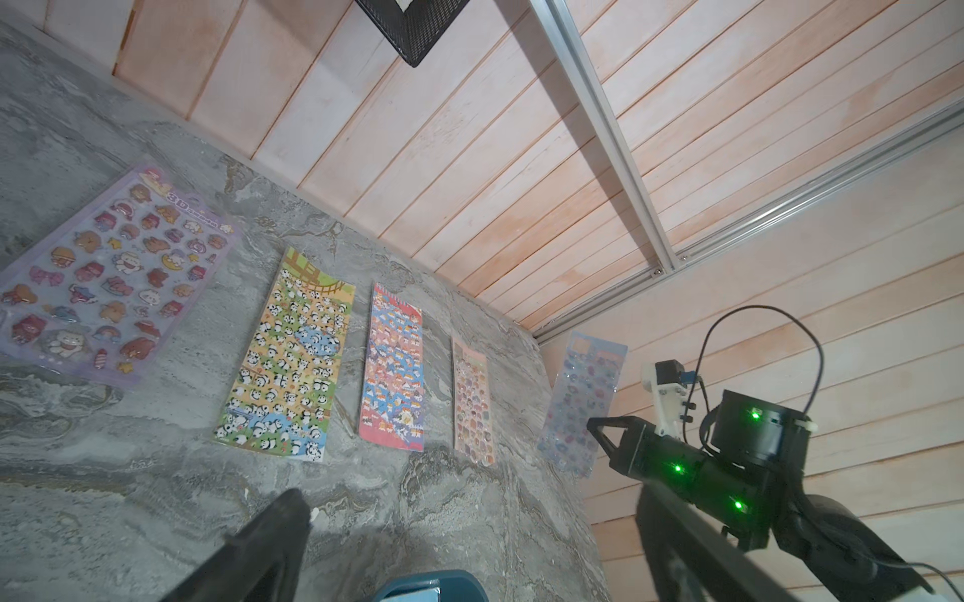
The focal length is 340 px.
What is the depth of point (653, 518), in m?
0.086
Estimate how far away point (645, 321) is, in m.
0.816
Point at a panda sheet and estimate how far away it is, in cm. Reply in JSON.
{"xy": [276, 417], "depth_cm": 31.8}
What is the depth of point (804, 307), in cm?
65.1
